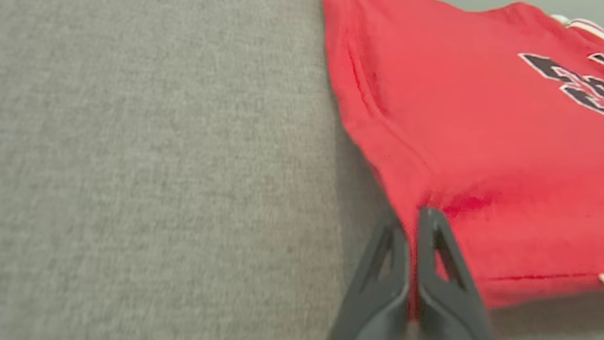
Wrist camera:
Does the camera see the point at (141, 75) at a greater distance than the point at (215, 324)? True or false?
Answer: true
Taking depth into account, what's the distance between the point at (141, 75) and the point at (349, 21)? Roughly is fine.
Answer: It's about 10 centimeters.
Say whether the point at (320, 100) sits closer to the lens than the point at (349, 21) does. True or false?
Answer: true
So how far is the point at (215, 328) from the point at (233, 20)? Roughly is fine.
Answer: Close to 16 centimeters.
